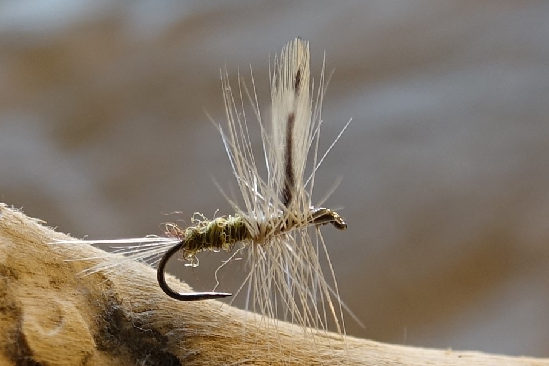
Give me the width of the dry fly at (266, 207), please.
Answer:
1.7 cm
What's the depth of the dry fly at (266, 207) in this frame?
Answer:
5.3 cm
